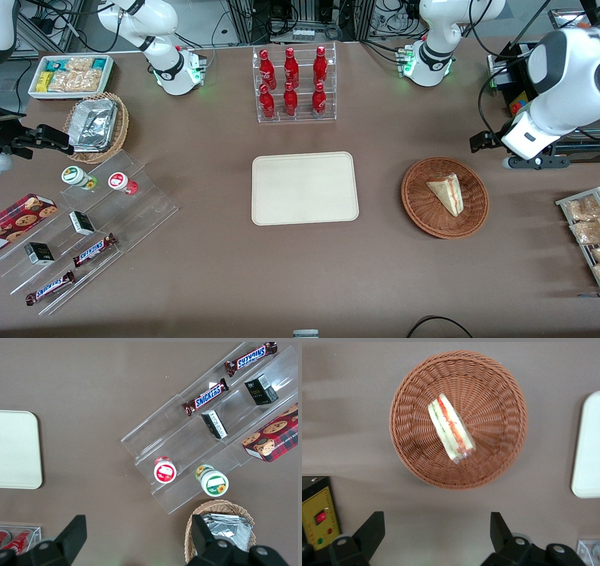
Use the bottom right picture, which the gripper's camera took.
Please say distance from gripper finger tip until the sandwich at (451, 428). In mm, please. 208
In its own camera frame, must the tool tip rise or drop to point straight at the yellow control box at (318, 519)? down
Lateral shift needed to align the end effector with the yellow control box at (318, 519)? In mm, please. left 313
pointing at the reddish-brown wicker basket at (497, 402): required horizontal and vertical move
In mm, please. right 117, up 131
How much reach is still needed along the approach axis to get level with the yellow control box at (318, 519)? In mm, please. 257
